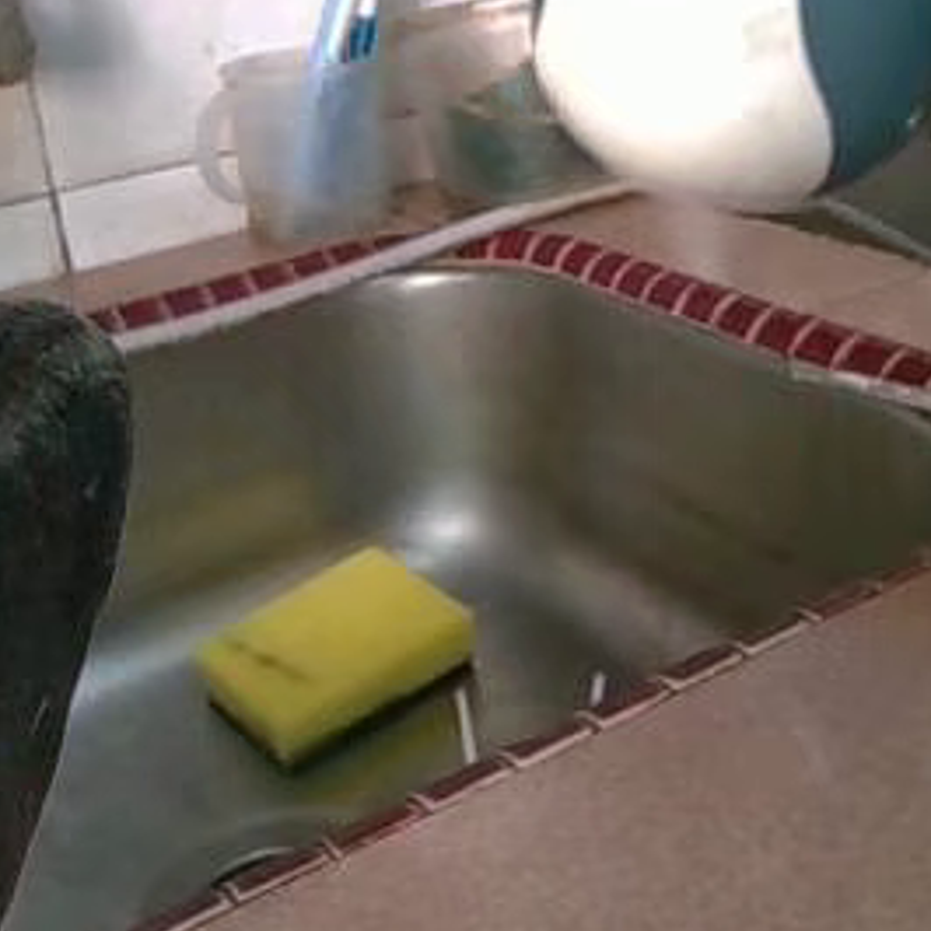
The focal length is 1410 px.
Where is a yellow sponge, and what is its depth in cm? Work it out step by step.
Position in the image: (365, 635)
Edge pixels: (227, 715), (435, 592)
Apparent size = √((435 - 227)² + (715 - 592)²) = 242 px
True size ≈ 9.6 cm
Distance = focal length · true size / apparent size = 1410 · 9.6 / 242 = 55.9 cm
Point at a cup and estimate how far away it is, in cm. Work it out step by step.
Position in the image: (309, 138)
Edge pixels: (197, 147), (390, 147)
Apparent size = 390 - 197 = 193 px
True size ≈ 8.5 cm
Distance = focal length · true size / apparent size = 1410 · 8.5 / 193 = 62.1 cm
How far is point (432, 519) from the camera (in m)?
0.633
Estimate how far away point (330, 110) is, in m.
0.609
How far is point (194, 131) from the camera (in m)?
0.648
